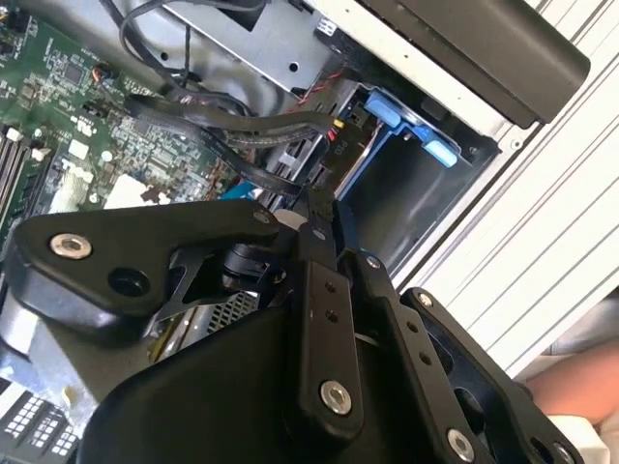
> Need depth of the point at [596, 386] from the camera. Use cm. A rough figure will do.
58cm.
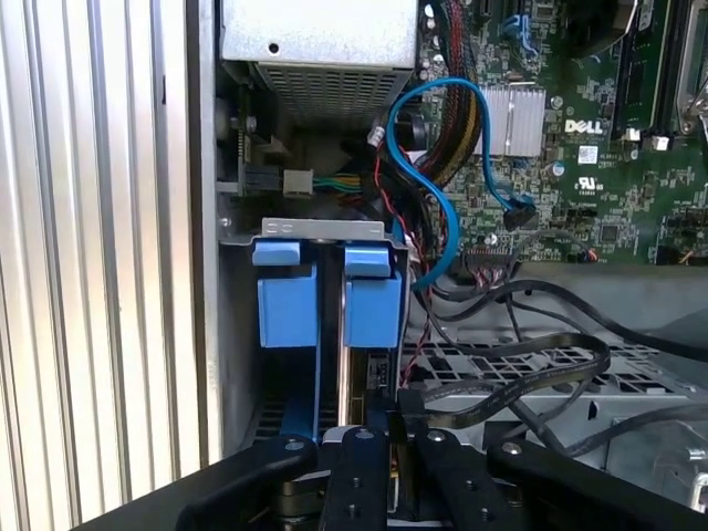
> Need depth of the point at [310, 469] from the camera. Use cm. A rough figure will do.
11cm.
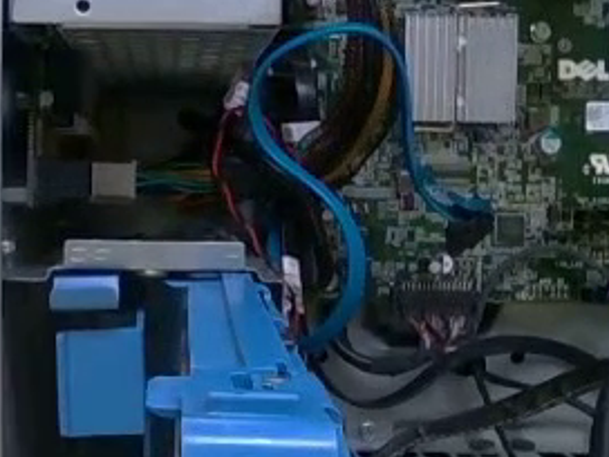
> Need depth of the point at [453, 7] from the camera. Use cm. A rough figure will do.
36cm.
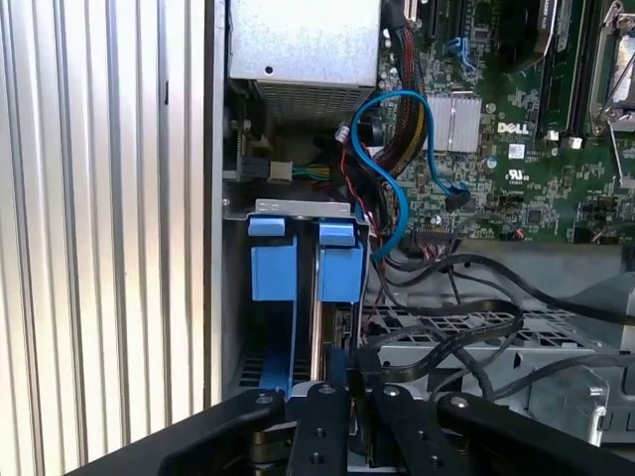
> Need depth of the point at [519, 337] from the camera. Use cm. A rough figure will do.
28cm.
